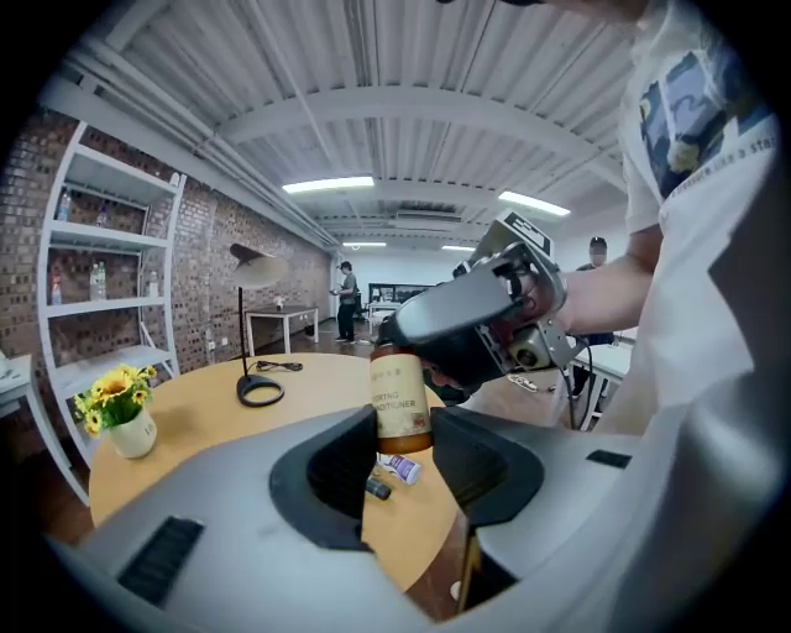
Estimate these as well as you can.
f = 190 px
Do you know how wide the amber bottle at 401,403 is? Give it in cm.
The amber bottle at 401,403: about 3.0 cm.
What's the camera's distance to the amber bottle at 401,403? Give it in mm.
The camera is 93 mm from the amber bottle at 401,403.
